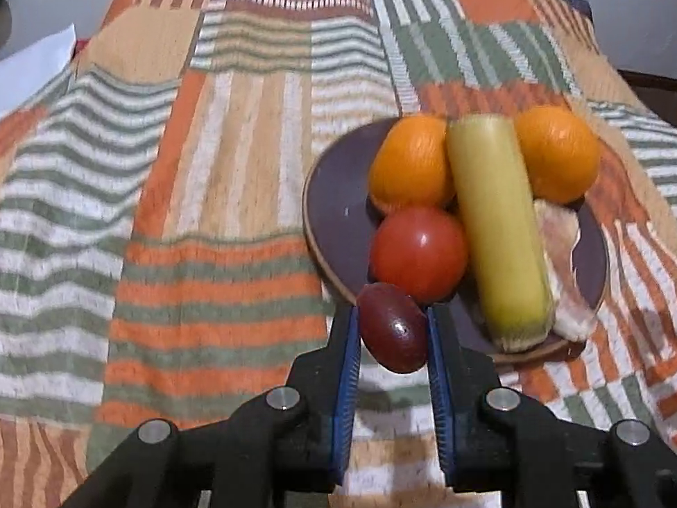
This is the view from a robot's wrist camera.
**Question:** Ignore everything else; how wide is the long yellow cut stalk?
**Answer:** ~1.3 inches

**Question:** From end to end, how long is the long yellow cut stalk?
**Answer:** ~4.4 inches

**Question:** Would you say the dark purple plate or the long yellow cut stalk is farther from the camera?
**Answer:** the dark purple plate

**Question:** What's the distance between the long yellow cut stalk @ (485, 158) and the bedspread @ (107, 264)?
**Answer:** ~8.1 inches

